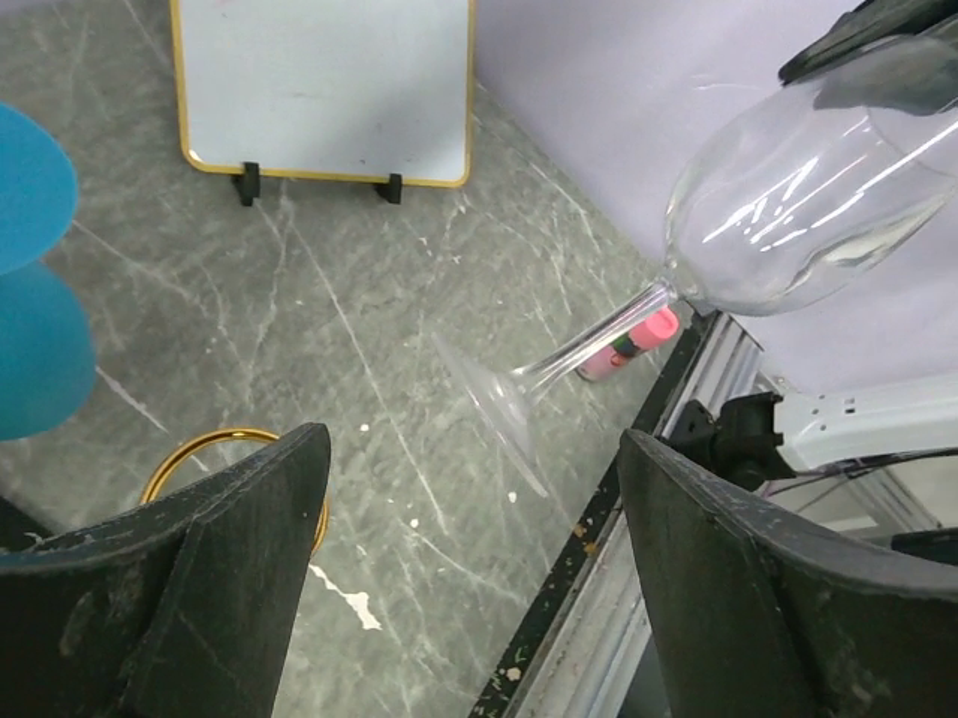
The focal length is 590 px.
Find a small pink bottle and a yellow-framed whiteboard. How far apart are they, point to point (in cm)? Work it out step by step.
Small pink bottle: pixel (660, 328), depth ≈ 57.8 cm
Yellow-framed whiteboard: pixel (348, 90), depth ≈ 57.0 cm
Difference across the image ≈ 38.5 cm
Depth difference = 57.8 − 57.0 = 0.8 cm
Distance = √(difference across the image² + depth difference²) = √(38.5² + 0.8²) = 38.5 cm
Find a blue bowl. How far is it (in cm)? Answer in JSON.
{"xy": [48, 359], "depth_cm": 27.2}
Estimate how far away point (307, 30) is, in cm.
53.7
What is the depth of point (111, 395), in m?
0.43
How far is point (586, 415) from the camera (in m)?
0.66
